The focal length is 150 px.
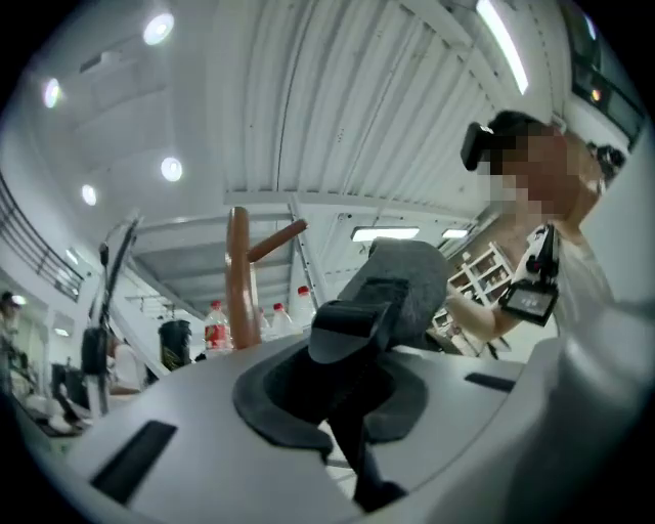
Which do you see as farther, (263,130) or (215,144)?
(263,130)

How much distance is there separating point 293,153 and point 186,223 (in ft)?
3.65

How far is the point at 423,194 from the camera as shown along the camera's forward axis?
2014 millimetres

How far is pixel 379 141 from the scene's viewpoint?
1200 mm

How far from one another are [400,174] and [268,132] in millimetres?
1475

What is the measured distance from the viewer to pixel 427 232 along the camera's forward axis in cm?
308.6

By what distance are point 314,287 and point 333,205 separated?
1.33 meters

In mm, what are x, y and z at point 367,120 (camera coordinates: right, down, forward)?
(342, -1168, 1007)

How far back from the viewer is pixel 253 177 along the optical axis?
119.5 cm

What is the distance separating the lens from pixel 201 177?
808 millimetres

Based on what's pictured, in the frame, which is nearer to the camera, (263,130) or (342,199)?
(263,130)

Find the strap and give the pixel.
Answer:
(404, 281)

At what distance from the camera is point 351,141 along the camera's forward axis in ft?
3.80

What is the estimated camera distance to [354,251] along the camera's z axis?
287.6cm

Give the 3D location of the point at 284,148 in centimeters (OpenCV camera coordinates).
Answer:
(-34.7, -90.3, 107.3)

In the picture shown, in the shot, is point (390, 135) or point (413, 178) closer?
point (390, 135)

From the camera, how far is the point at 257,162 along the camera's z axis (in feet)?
3.59

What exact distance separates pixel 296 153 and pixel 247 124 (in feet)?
1.48
